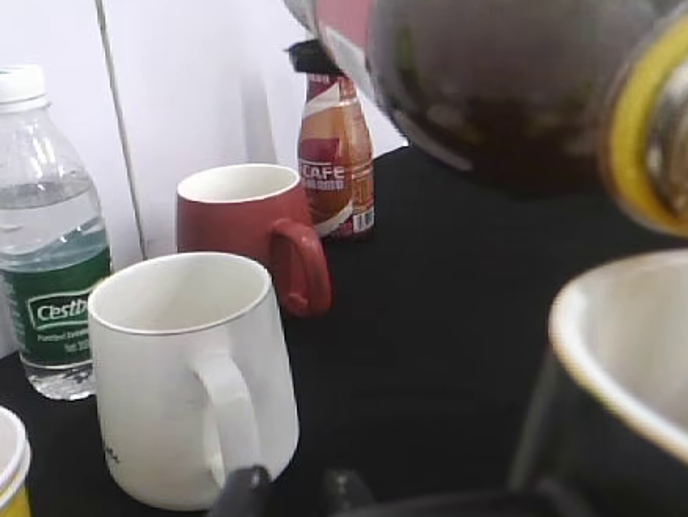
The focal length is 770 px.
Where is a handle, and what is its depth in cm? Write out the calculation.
Pixel: (310, 300)
Edge pixels: (299, 224), (306, 316)
Span in the image = sqrt((306 - 299)**2 + (316 - 224)**2) = 92 px
True span ~ 5.7 cm
Depth = focal length * true span / span in the image = 770 * 5.7 / 92 = 47.7 cm
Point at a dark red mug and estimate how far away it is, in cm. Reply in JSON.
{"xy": [247, 209], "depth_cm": 44.5}
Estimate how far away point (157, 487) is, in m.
0.324
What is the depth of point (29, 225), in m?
0.383
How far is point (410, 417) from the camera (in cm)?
37.4
